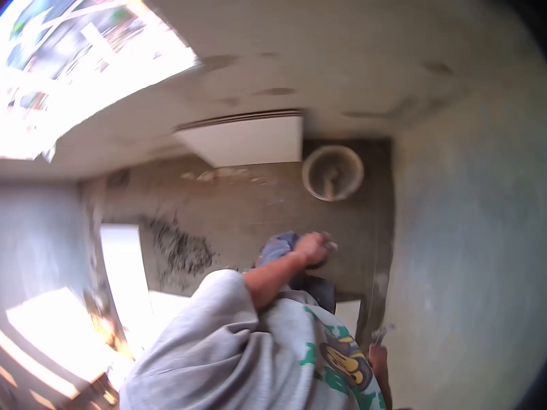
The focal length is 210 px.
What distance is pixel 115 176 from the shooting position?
1.308 metres

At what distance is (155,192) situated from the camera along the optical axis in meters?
1.341

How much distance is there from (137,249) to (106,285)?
29.06 inches

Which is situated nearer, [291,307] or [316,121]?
[291,307]

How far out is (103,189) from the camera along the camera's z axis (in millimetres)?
1385

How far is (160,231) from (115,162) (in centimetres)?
59.3

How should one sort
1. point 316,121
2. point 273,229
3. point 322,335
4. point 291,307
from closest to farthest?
point 322,335 < point 291,307 < point 316,121 < point 273,229

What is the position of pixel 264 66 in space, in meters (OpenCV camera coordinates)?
(-0.017, -0.343, 0.437)

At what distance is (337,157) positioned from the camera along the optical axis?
996 mm

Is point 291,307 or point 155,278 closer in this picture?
point 291,307

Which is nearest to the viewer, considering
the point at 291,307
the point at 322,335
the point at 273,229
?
the point at 322,335

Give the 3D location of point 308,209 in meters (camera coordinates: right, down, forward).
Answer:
(0.215, 0.030, 1.272)

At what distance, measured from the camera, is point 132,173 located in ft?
4.366

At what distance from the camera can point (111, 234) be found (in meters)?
1.388

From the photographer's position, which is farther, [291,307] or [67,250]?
[67,250]

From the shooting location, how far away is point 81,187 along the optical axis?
129.7cm

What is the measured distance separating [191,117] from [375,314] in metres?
1.535

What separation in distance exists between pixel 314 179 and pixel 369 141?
1.247ft

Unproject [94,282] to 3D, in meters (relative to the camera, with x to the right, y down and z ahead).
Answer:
(-1.795, 0.785, 1.441)

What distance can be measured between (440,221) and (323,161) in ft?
2.017

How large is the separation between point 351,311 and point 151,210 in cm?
154.5

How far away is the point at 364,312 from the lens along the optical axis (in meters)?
1.175

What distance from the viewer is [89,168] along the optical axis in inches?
44.24
